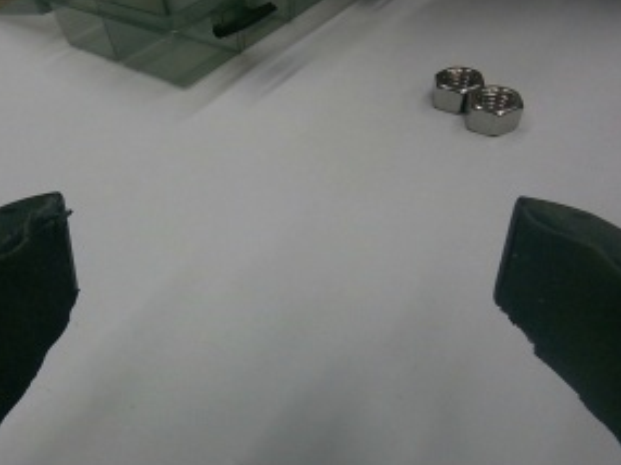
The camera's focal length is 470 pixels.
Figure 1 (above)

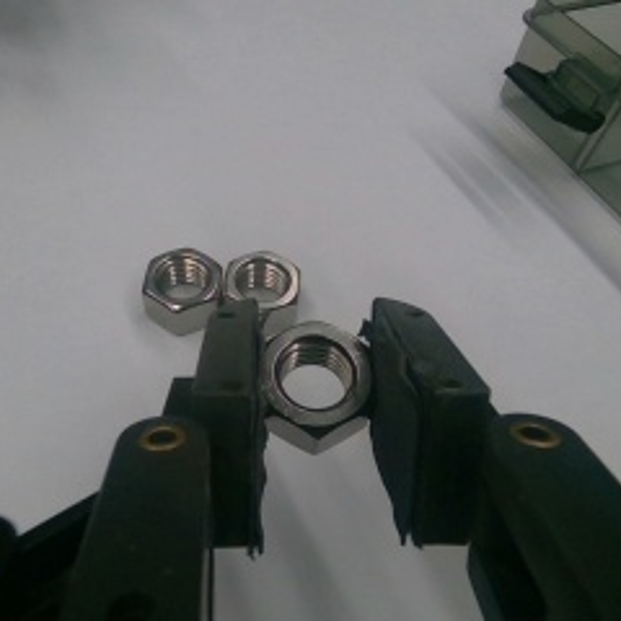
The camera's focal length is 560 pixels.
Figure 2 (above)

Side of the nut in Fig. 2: left.
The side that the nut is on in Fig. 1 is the right.
